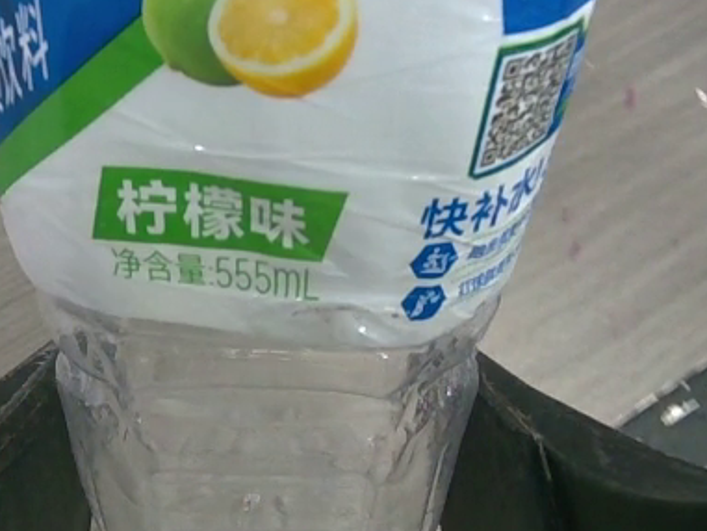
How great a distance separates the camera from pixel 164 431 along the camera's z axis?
97 millimetres

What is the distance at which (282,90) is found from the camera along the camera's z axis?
2.54 inches

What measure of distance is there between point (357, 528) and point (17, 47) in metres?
0.083

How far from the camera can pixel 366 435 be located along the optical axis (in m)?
0.099

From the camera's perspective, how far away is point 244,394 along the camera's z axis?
0.092 metres

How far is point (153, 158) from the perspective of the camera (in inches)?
2.70

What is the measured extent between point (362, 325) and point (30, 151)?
0.040m

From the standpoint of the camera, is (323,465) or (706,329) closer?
(323,465)

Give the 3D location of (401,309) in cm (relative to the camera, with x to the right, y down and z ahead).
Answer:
(0.5, 0.5, 8.1)

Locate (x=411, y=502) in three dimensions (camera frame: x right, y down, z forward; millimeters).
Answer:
(8, 36, 111)

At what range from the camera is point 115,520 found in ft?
0.364

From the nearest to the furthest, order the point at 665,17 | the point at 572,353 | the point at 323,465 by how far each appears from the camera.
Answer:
the point at 323,465 < the point at 572,353 < the point at 665,17

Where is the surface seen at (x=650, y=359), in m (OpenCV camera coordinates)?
(0.123, 0.039, 0.316)

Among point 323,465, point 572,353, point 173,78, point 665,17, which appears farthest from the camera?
point 665,17

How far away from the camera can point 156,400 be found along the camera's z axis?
93mm

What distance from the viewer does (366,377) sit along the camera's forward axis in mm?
92

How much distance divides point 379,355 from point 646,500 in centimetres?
3.4

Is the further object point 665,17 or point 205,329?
point 665,17

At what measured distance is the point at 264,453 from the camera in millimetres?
99

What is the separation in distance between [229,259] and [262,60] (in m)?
0.022

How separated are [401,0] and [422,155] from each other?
1.5 centimetres

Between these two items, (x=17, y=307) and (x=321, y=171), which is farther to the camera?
(x=17, y=307)
